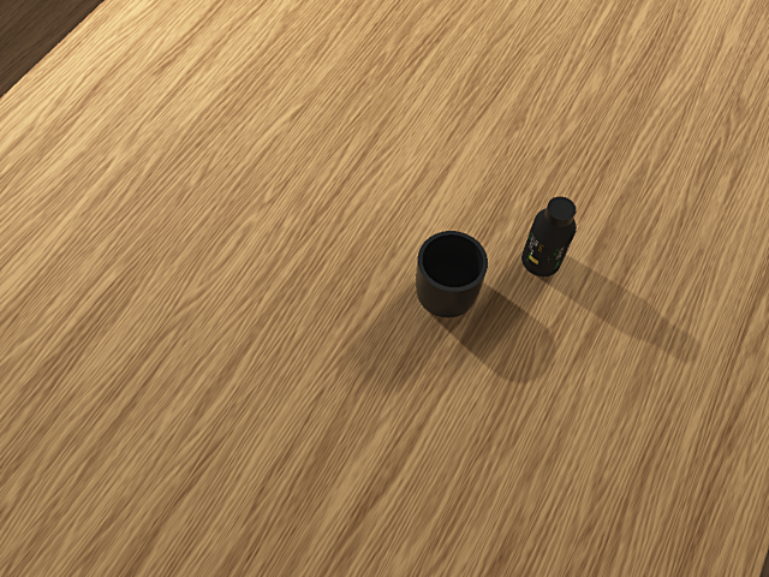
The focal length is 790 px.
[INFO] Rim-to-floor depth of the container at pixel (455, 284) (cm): 6
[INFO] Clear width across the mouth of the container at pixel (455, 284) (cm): 6
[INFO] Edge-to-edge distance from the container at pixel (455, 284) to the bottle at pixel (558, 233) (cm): 6
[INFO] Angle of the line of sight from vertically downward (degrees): 28
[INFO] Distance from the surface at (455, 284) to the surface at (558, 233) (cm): 13
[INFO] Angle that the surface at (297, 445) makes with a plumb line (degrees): 90
